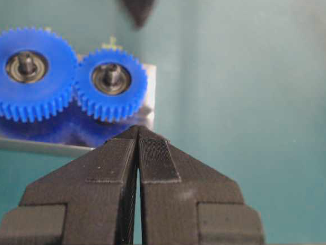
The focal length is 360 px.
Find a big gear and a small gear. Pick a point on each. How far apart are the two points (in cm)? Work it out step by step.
Big gear: pixel (26, 73), depth ≈ 28.9 cm
Small gear: pixel (111, 84), depth ≈ 29.6 cm
Gap in the image plane ≈ 6.9 cm
Depth gap = 29.6 - 28.9 = 0.7 cm
Distance = √(gap in the image plane² + depth gap²) = √(6.9² + 0.7²) = 6.9 cm
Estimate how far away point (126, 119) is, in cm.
33.4
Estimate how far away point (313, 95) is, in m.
0.411
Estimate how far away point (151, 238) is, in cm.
7.4
